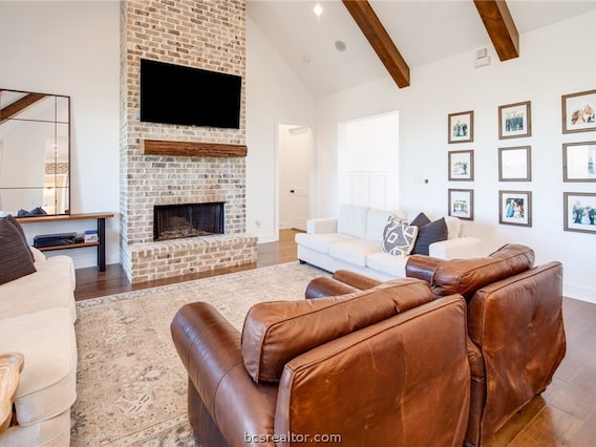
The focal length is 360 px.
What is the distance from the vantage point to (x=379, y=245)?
4.37m

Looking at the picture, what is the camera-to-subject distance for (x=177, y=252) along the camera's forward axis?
450 centimetres

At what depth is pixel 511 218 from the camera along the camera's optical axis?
428 centimetres

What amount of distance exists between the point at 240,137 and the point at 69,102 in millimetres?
2232

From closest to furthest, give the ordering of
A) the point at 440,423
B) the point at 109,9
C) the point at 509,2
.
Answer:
the point at 440,423, the point at 509,2, the point at 109,9

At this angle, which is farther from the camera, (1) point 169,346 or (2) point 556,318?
(1) point 169,346

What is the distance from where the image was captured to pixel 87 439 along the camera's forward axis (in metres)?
1.72

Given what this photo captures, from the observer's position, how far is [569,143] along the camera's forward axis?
3753 mm

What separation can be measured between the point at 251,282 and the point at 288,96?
4132 mm

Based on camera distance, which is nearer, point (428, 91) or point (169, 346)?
point (169, 346)

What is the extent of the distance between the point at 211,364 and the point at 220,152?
405 centimetres

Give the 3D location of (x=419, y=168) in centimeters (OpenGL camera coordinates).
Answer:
(179, 82, -533)

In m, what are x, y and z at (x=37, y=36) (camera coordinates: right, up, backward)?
(-3.17, 2.27, -4.30)

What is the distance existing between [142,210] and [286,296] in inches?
89.1

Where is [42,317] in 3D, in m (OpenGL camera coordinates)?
(-1.41, -0.52, -1.95)

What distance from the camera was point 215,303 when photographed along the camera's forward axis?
3.51 m

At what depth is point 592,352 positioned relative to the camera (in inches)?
103

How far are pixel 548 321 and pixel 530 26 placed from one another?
358 centimetres

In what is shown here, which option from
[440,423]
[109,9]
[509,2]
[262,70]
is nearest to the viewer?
[440,423]

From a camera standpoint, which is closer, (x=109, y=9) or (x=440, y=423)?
(x=440, y=423)

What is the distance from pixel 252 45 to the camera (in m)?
6.31

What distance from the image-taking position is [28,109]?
429 centimetres

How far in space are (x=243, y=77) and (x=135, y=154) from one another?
1960mm
